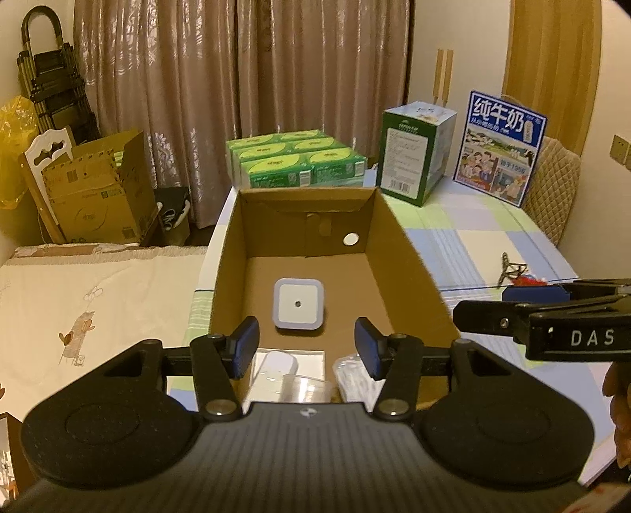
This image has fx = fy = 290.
Please identify which of the point at (384, 321) and the point at (518, 41) is nearest the camera. Tell me briefly.
Answer: It looks like the point at (384, 321) is nearer.
Give the pixel coordinates of the blue milk box.
Answer: (498, 148)
Which sits further from the lens, the point at (392, 10) or the point at (90, 193)? Tell me briefly.
Answer: I'd go with the point at (392, 10).
Camera distance of the green-white carton @ (414, 149)? Tell me briefly.
Answer: Roughly 586 mm from the viewpoint.
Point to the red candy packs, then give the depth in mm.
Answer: I'd need a view that shows the red candy packs, and this one doesn't.
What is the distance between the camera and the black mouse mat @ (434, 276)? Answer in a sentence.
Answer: I don't see any black mouse mat in this image.
